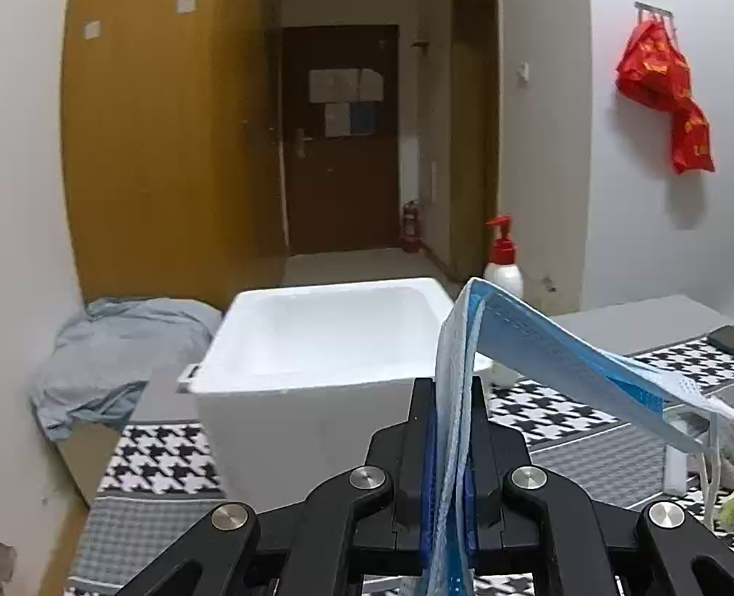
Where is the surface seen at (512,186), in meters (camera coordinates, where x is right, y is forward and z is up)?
(0.695, 2.021, 0.537)

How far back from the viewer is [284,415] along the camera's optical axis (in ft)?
0.804

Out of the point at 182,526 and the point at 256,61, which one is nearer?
the point at 182,526

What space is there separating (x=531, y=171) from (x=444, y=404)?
1930mm

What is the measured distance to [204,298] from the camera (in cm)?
148.6

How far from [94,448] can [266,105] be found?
7.826 feet

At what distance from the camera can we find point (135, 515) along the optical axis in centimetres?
33.8

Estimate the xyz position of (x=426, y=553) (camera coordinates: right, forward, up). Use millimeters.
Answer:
(8, 66, -43)

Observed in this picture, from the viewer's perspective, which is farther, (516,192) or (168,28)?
(516,192)

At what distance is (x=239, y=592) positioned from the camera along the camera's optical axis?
0.057 metres

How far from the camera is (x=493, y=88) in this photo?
2.197 m

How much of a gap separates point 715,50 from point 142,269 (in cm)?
241.9

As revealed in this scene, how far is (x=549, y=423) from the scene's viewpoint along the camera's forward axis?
433 mm

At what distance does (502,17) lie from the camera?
6.061 feet

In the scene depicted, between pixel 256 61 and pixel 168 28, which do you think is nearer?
pixel 168 28

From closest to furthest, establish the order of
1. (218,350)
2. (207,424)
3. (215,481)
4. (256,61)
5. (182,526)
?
(207,424)
(218,350)
(182,526)
(215,481)
(256,61)

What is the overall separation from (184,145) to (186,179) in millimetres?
111

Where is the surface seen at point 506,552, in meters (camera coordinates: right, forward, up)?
(0.022, 0.064, -0.044)

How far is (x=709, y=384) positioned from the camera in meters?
0.435

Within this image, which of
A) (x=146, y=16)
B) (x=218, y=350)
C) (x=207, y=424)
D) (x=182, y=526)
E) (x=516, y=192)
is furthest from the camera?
(x=516, y=192)

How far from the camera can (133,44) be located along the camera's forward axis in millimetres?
1155

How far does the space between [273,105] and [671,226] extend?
9.491ft

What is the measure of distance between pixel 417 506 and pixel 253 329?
30.1cm
